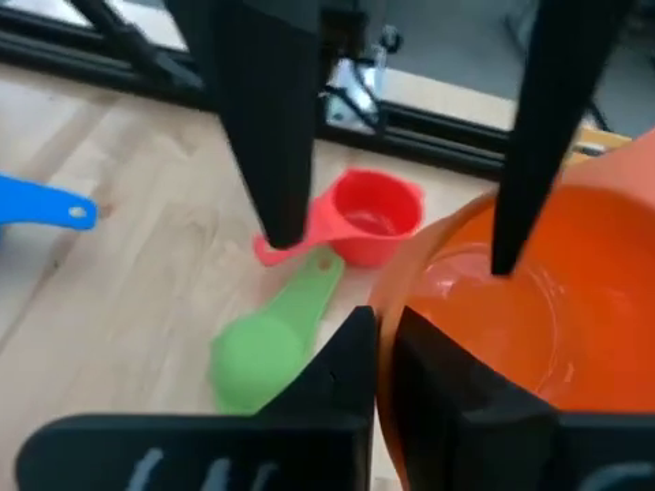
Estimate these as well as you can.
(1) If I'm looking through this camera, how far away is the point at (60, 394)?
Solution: approximately 25.2 cm
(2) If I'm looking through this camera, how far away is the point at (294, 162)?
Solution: approximately 9.9 cm
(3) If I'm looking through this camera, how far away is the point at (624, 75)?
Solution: approximately 290.8 cm
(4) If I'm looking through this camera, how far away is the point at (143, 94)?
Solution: approximately 43.9 cm
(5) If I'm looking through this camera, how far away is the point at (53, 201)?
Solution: approximately 28.7 cm
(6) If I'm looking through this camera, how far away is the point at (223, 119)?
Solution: approximately 9.4 cm
